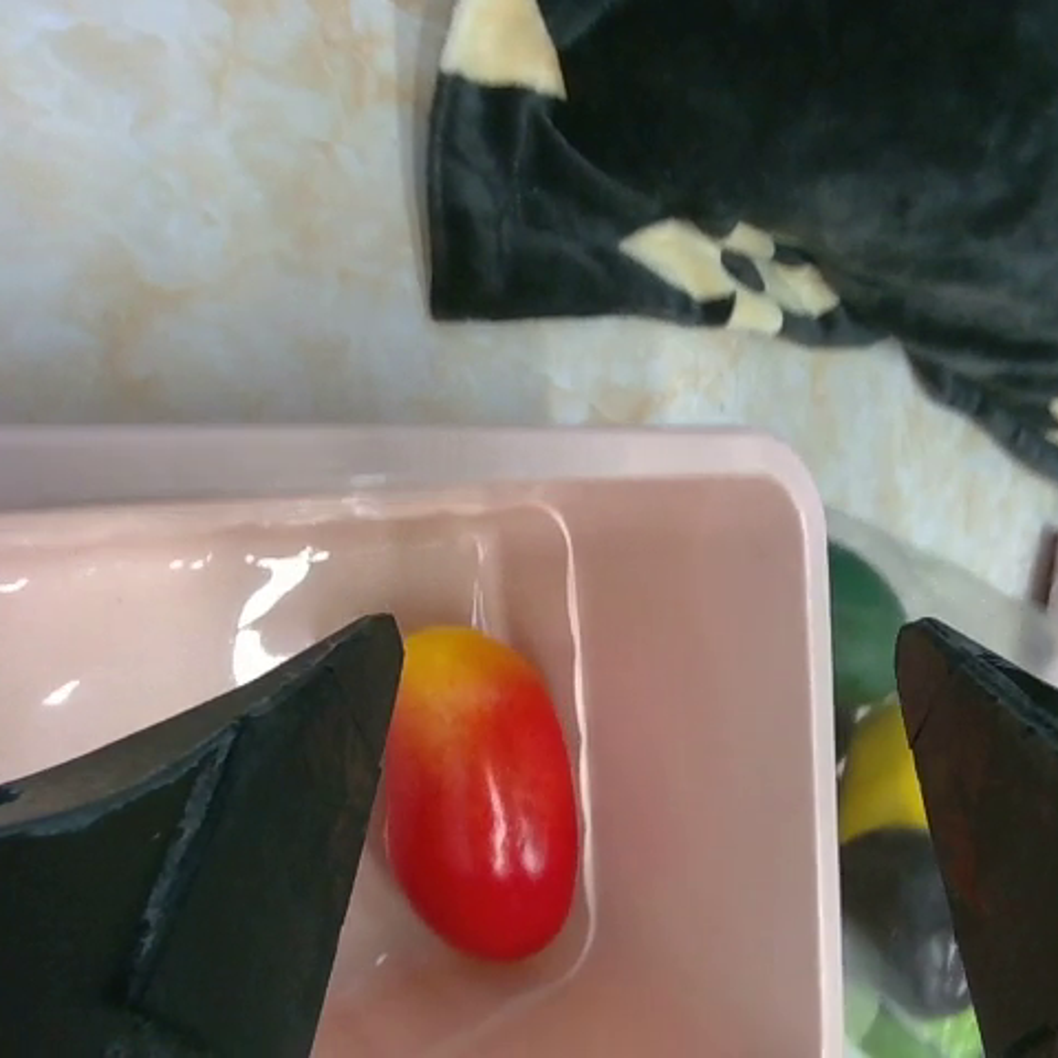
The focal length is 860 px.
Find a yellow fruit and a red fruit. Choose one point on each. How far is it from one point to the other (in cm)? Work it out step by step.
Yellow fruit: at (880, 794), depth ~ 35.2 cm
Red fruit: at (483, 814), depth ~ 27.3 cm
Offset across the image ~ 14.9 cm
Depth offset = 35.2 - 27.3 = 7.9 cm
Total distance = sqrt(offset across the image**2 + depth offset**2) = sqrt(14.9**2 + 7.9**2) = 16.9 cm
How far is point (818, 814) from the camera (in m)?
0.252
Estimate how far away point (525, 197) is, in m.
0.346
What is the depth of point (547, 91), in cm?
33.9
